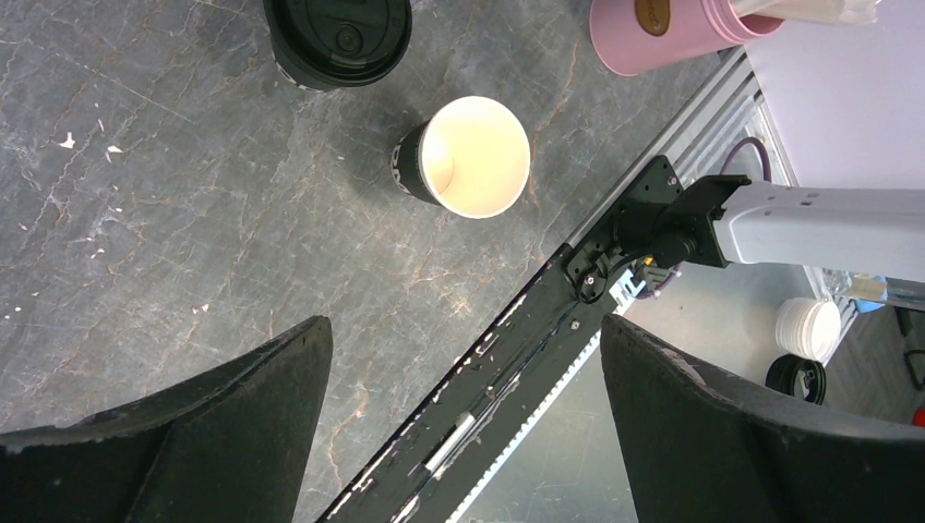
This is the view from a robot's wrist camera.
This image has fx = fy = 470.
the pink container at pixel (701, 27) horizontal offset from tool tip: Right 21 cm
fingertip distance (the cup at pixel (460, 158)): 30 cm
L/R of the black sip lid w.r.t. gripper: Left
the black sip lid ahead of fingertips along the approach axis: 20 cm
